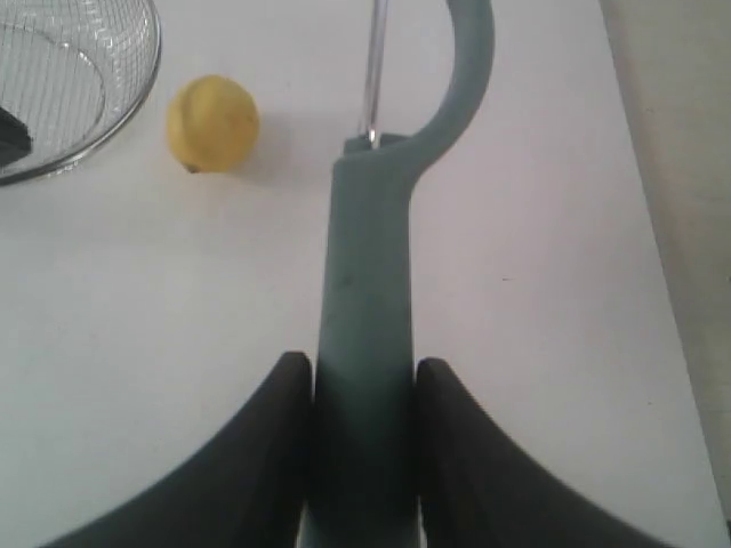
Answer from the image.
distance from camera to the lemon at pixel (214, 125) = 13.9 inches
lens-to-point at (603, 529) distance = 2.6 inches
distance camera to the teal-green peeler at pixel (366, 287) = 4.4 inches
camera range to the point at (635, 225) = 17.1 inches
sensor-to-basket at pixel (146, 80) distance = 13.8 inches
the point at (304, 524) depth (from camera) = 3.9 inches
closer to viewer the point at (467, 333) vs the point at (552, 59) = The point at (467, 333)
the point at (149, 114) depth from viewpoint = 16.3 inches
